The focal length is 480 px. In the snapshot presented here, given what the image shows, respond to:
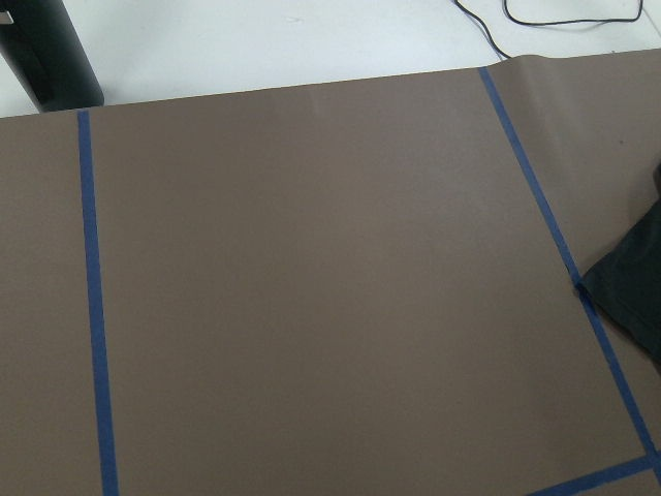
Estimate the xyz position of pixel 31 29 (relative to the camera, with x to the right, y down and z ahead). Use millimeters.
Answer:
(-274, -203, 437)

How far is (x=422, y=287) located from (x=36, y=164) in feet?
1.129

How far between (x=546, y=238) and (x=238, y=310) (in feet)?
0.943

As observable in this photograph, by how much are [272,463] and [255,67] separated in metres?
0.469

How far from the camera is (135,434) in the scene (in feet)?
1.110

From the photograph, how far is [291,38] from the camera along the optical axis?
0.633 meters

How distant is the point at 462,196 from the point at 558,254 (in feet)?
0.333

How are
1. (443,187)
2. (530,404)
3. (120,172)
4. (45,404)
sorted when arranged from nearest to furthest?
(45,404), (530,404), (120,172), (443,187)

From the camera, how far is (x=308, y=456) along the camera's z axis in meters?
0.348

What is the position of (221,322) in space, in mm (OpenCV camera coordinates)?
(-86, 56, 376)

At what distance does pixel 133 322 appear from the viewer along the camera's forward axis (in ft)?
1.206

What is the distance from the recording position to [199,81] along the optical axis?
58.9cm

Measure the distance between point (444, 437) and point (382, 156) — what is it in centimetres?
25.1

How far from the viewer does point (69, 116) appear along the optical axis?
428mm

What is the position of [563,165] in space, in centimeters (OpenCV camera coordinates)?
(23.2, -8.5, 48.0)

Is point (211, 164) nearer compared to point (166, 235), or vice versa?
point (166, 235)

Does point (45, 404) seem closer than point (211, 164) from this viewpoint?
Yes

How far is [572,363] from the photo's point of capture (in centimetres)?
40.2

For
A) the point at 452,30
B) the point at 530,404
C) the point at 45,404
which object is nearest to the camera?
the point at 45,404

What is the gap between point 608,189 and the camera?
476 millimetres

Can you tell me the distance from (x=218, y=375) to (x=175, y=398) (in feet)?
0.112

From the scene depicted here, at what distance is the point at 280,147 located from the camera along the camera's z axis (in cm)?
44.5
